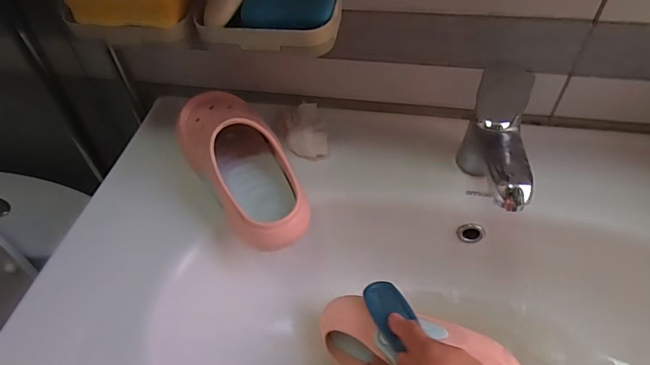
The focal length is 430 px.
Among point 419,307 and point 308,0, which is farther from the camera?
point 419,307

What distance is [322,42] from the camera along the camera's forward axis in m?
0.37

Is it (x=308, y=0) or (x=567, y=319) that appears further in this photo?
(x=567, y=319)

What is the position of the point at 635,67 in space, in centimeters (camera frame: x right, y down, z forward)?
(31.4, -11.7, 43.5)

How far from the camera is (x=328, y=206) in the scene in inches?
19.82

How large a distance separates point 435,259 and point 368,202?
108 millimetres

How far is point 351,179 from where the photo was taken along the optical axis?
0.51m

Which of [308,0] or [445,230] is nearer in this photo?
[308,0]

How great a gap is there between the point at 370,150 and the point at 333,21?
0.20 meters

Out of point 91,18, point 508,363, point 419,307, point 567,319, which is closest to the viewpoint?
point 91,18

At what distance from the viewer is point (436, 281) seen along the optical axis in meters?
0.53

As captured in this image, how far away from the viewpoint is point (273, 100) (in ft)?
1.73

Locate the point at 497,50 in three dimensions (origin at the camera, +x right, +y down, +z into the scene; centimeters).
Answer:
(17.8, -13.7, 44.2)

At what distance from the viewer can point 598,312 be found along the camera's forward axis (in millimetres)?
461

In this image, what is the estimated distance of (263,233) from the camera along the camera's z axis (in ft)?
1.32

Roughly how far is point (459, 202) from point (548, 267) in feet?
0.39

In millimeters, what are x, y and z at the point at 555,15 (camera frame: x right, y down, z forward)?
(223, -162, 413)

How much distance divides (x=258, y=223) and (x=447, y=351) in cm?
19.0

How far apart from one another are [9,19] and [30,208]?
0.34 m

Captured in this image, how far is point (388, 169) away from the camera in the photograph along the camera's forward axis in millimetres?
528

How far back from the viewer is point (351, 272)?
51.9cm

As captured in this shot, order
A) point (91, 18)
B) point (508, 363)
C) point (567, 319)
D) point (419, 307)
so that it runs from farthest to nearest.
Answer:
1. point (419, 307)
2. point (567, 319)
3. point (508, 363)
4. point (91, 18)

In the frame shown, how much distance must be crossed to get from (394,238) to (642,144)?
0.30 metres
